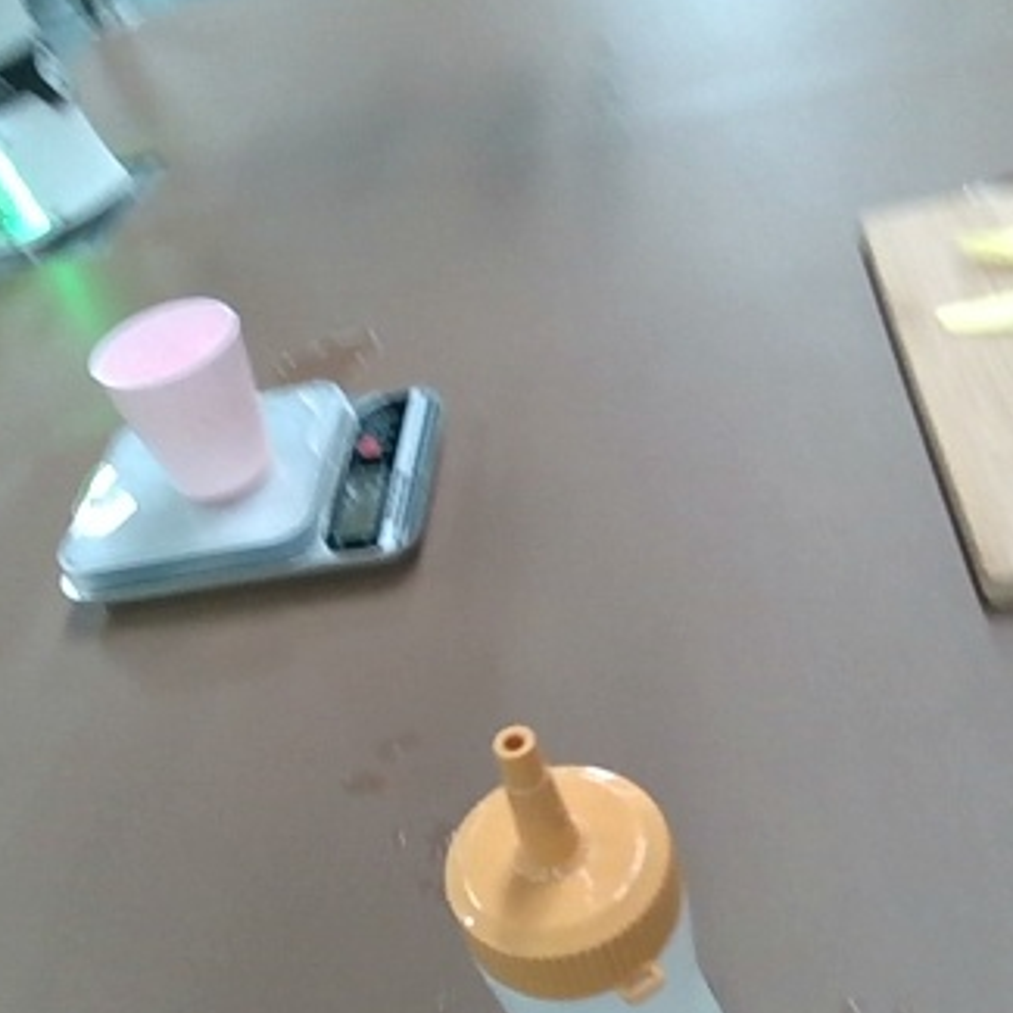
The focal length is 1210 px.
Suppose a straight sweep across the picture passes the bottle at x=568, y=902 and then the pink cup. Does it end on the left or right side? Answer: Left
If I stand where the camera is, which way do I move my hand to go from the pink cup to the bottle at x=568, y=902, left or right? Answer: Right
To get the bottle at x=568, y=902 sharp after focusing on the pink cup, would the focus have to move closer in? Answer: Yes
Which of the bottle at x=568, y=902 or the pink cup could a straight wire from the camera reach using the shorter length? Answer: The bottle
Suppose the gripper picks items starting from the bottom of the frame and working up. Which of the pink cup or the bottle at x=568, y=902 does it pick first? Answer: The bottle
